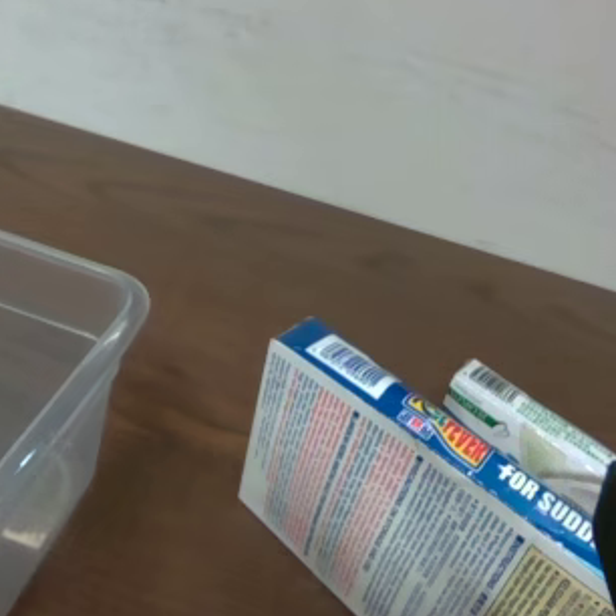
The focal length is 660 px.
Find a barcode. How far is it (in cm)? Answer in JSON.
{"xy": [339, 355], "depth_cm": 24.5}
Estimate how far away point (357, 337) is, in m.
0.440
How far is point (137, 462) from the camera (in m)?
0.312
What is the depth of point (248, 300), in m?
0.449
